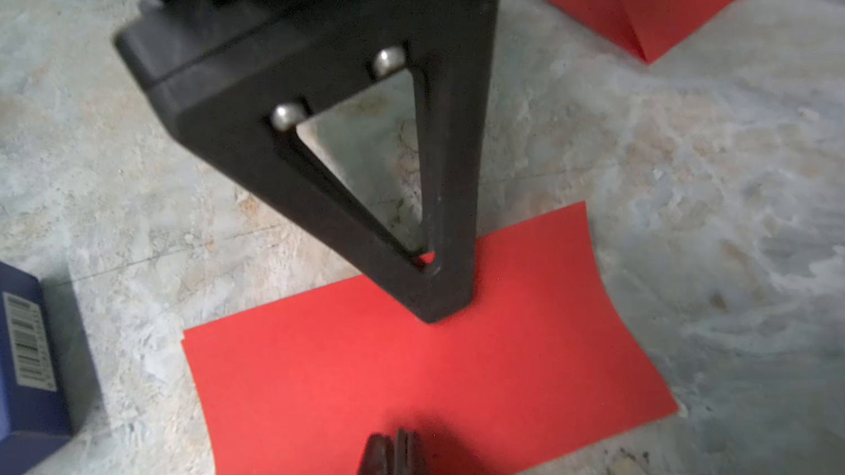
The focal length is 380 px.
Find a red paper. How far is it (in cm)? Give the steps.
Position in the image: (529, 378)
Edges: (214, 454), (610, 302)
Size in pixels = √((610 − 214)² + (454 − 302)²) = 424 px
Real size ≈ 11.6 cm
Distance from the camera = focal length × real size ÷ size in pixels = 380 × 11.6 ÷ 424 = 10.4 cm
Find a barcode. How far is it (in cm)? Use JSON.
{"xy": [33, 369], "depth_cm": 10.9}
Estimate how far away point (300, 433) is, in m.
0.099
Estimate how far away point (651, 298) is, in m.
0.107
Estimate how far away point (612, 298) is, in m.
0.109
